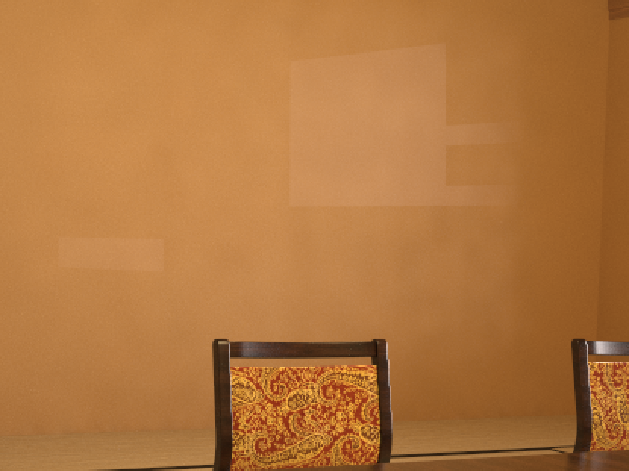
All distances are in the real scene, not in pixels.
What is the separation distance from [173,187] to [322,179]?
69 centimetres

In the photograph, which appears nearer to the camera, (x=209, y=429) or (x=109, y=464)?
(x=109, y=464)

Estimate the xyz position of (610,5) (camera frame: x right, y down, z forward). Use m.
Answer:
(1.45, -1.13, 6.53)

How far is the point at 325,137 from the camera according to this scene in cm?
578

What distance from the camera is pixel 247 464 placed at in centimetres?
321

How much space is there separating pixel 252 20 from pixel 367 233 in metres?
1.06

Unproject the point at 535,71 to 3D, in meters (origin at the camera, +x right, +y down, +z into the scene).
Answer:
(1.05, -0.78, 6.34)

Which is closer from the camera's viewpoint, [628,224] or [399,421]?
[399,421]

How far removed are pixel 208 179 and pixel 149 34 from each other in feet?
2.08

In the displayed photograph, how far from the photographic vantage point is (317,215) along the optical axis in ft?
18.9

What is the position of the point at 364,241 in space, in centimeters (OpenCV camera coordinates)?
(22, 3, 589)

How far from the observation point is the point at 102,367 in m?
5.31

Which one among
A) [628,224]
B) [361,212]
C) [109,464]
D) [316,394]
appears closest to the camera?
[316,394]

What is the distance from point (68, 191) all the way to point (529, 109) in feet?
7.52

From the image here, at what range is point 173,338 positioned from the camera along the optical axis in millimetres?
5455

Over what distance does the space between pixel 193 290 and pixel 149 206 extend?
39cm

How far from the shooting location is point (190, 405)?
550cm

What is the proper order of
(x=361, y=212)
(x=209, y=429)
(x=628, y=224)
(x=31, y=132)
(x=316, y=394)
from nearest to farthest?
(x=316, y=394) → (x=31, y=132) → (x=209, y=429) → (x=361, y=212) → (x=628, y=224)

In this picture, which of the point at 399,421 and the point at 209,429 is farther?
the point at 399,421

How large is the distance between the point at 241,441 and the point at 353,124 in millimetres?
2849

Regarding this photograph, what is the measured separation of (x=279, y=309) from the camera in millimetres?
5688

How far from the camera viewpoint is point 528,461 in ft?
9.06

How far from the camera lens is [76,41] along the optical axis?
523cm
